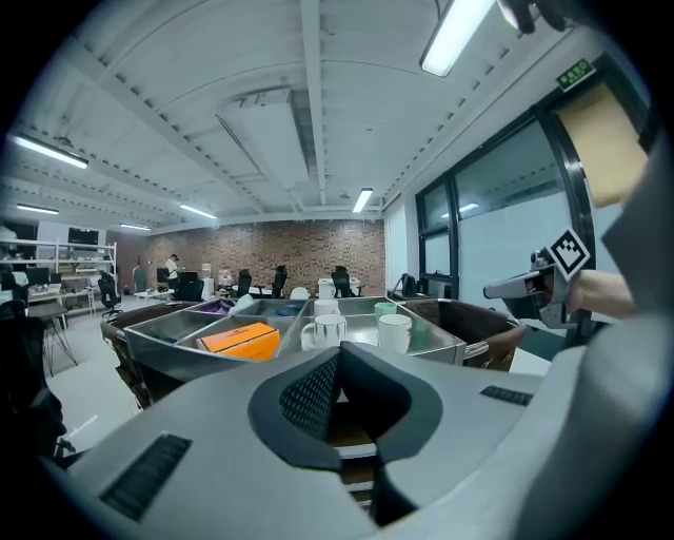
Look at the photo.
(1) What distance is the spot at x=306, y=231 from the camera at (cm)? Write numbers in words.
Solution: Four hundred twenty-nine centimetres.
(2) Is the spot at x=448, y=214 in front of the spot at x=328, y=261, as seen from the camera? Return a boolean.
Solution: True
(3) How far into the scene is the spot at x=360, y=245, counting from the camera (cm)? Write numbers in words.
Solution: Four hundred forty-one centimetres.
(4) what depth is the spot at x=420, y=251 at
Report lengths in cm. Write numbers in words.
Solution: Three hundred nine centimetres.
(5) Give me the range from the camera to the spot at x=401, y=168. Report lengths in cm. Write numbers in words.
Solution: Two hundred fifty-four centimetres.
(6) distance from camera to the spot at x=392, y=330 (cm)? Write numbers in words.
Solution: Thirty-two centimetres.
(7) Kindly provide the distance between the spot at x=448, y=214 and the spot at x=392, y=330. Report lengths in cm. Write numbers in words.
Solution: Two hundred eighty-four centimetres.
